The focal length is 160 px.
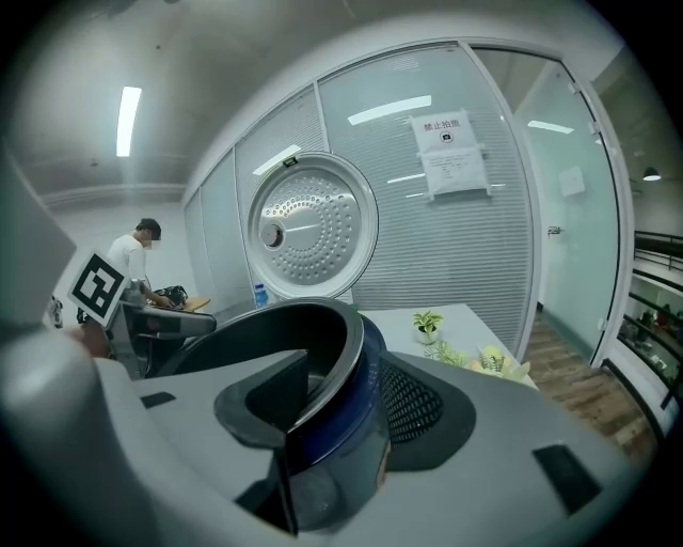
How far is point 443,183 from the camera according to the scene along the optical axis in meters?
0.674

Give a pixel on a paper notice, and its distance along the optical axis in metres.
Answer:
(448, 155), 0.618 metres

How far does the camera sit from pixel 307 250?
279 mm

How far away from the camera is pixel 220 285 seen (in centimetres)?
194.2

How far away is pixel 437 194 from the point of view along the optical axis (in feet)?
2.338

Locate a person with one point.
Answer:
(133, 256)

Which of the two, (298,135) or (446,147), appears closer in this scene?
(446,147)

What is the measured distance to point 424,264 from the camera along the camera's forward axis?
823 millimetres

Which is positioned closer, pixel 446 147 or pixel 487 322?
pixel 446 147

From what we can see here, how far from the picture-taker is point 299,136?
96.5 cm

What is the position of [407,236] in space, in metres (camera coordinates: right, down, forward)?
(0.366, -0.197, 0.831)

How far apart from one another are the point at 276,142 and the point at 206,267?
2.101 metres

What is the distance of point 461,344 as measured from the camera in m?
0.359

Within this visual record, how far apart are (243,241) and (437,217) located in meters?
1.647

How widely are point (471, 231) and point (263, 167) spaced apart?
1.595m

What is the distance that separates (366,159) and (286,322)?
97.6cm

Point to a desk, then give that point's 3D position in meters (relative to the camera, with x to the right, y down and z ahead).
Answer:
[199,303], at (-1.553, 0.344, 1.425)

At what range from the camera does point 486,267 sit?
677mm

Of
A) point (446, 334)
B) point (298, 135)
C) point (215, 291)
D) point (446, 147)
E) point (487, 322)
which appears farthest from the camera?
point (215, 291)

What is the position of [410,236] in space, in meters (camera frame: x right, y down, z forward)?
(0.382, -0.196, 0.824)
